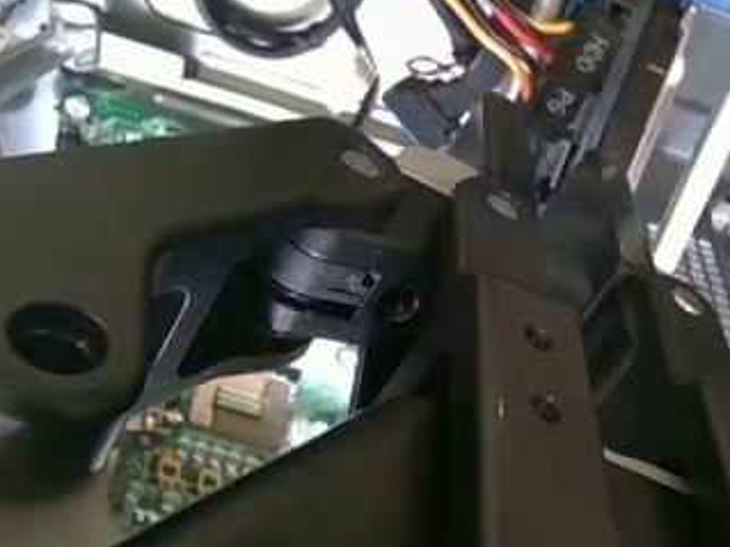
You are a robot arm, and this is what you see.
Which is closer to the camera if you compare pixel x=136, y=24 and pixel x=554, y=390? Pixel x=554, y=390
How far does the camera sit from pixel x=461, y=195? About 114 mm
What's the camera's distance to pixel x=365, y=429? About 84 mm
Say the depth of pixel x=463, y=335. About 91 mm
